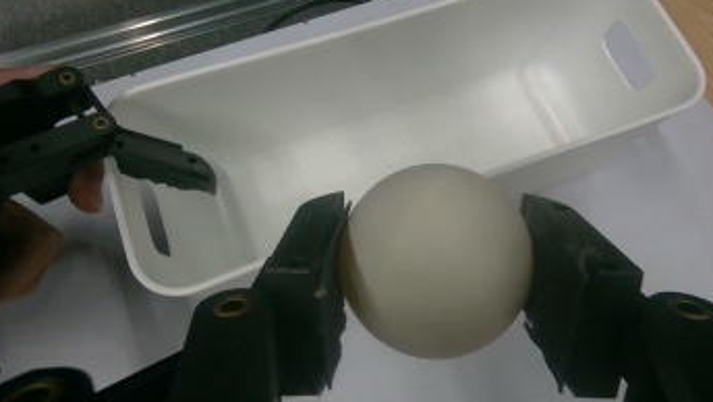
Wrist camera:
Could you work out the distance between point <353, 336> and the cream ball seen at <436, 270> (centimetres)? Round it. Estimated: 20 cm.
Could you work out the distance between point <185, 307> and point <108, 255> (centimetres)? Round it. Estimated: 6 cm.
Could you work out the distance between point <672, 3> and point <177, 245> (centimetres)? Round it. Estimated: 43 cm.
